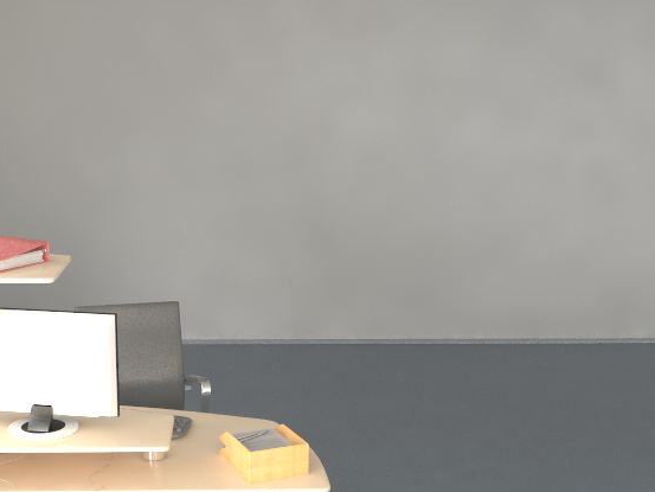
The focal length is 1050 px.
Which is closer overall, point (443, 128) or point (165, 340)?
point (165, 340)

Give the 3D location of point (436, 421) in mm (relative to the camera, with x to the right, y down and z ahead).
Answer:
(673, 1085, 6473)

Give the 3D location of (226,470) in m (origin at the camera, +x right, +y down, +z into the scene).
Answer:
(-0.36, 0.81, 3.73)

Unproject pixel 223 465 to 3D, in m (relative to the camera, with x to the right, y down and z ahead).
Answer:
(-0.38, 0.80, 3.77)

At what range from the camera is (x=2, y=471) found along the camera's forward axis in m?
3.67

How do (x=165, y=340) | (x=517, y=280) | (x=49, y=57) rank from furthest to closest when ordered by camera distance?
(x=517, y=280) > (x=49, y=57) > (x=165, y=340)

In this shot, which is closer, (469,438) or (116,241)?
(469,438)

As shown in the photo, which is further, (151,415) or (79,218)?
(79,218)

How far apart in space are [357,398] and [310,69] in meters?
2.53

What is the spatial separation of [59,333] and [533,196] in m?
5.26

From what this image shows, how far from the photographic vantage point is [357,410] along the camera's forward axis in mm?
6638

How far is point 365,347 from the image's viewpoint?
8.11 metres

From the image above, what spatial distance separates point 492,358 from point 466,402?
1102 millimetres

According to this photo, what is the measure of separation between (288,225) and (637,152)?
2722mm

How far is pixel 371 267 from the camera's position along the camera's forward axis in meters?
8.16

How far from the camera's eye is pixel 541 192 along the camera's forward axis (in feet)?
26.8

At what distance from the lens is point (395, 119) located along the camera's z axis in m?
7.98

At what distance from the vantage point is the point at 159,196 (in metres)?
7.93

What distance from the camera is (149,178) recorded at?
7.89 m

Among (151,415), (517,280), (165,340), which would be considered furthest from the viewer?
(517,280)

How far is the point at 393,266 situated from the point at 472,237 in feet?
2.10

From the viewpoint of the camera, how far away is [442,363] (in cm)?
774

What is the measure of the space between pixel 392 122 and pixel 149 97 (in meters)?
1.82
